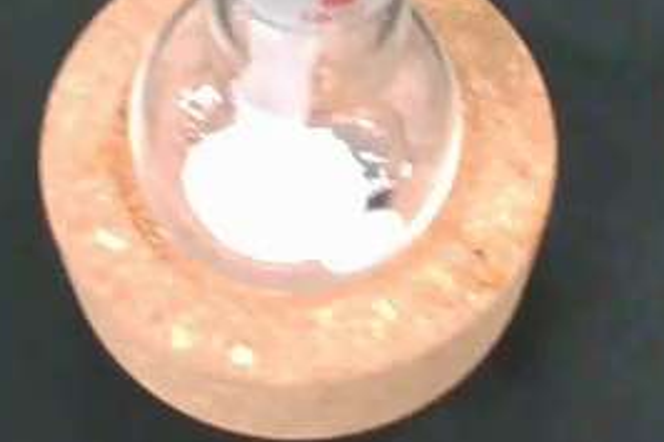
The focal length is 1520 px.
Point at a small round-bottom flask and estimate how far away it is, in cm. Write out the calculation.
Location: (293, 101)
Edges: (158, 40), (456, 88)
Span in pixels = sqrt((456 - 158)**2 + (88 - 40)**2) = 302 px
True span ~ 4.4 cm
Distance = focal length * true span / span in pixels = 1520 * 4.4 / 302 = 22.1 cm
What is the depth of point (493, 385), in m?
0.244
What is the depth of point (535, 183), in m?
0.225
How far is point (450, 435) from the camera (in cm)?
24.1
